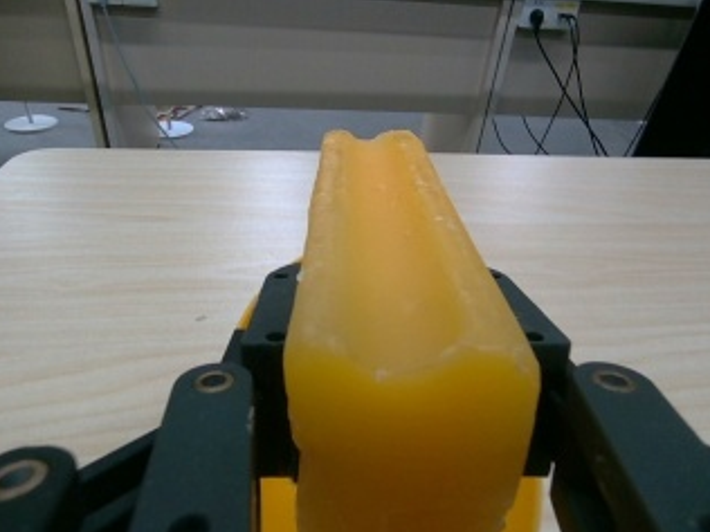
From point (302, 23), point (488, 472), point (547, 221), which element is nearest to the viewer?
point (488, 472)

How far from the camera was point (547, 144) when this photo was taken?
168.3cm

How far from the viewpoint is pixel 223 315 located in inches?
8.77

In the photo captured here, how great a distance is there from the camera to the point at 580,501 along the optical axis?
0.223 feet

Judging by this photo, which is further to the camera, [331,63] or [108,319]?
[331,63]

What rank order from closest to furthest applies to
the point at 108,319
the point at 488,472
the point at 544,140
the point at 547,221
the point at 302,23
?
1. the point at 488,472
2. the point at 108,319
3. the point at 547,221
4. the point at 302,23
5. the point at 544,140

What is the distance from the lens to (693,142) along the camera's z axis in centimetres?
121.1

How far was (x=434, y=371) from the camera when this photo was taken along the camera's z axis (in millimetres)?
61

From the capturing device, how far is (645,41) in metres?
1.420

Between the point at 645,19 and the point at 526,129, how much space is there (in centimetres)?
43.5

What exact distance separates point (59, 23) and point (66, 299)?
4.105ft

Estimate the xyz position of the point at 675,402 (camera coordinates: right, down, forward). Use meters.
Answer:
(0.134, 0.057, 0.205)

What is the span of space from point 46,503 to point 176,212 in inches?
10.33

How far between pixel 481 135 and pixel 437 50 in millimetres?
315

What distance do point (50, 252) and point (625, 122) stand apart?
5.658 ft

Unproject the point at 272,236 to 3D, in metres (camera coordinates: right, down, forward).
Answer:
(-0.047, -0.017, 0.281)

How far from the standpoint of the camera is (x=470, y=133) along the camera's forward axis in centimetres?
156.6

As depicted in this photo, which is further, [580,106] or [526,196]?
[580,106]

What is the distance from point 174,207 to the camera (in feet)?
0.981

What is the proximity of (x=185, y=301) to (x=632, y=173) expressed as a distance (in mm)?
395

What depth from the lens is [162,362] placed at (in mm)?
194

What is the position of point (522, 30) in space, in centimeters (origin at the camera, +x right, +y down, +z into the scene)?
(46.4, -65.5, 135.9)
